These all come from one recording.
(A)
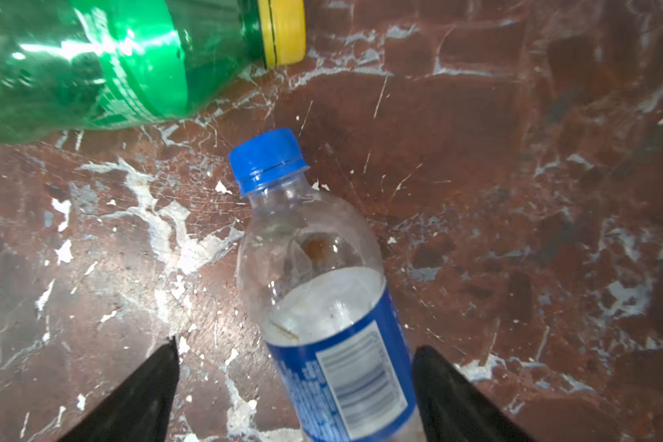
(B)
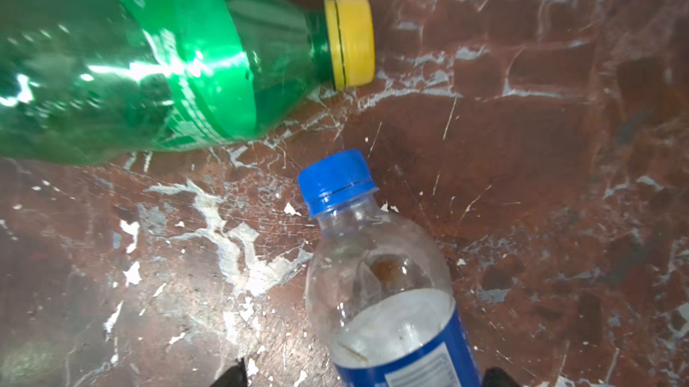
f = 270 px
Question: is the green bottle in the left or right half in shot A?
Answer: left

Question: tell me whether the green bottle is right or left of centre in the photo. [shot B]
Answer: left

